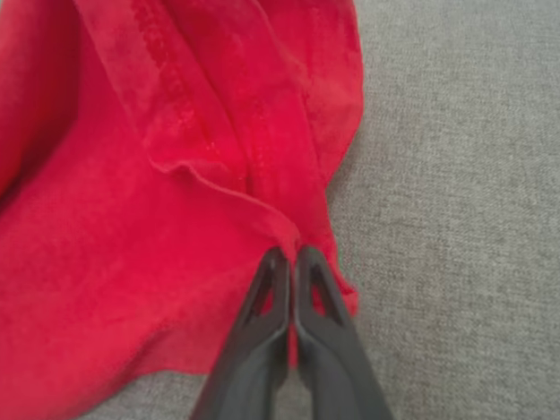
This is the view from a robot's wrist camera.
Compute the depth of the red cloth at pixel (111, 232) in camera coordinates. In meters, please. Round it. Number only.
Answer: 0.11
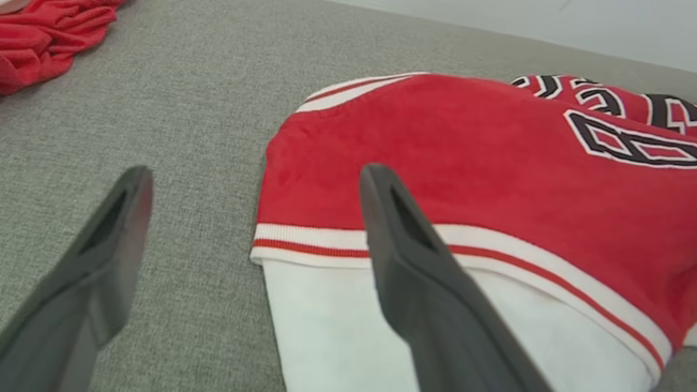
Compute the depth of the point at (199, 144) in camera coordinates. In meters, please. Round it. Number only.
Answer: 0.23
